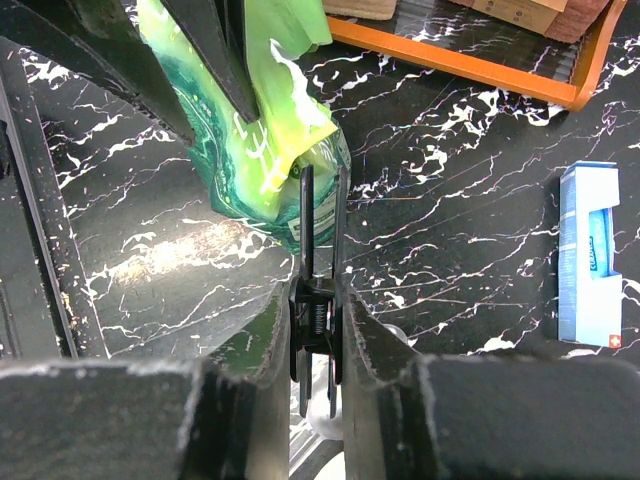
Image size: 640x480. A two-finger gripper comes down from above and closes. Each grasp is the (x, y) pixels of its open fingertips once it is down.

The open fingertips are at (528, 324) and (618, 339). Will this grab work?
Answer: No

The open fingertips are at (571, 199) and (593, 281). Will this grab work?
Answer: No

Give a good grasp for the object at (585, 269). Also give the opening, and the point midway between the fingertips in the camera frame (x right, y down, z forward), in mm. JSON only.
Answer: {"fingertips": [[547, 250], [617, 256]], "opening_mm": 64, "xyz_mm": [243, 9, 365]}

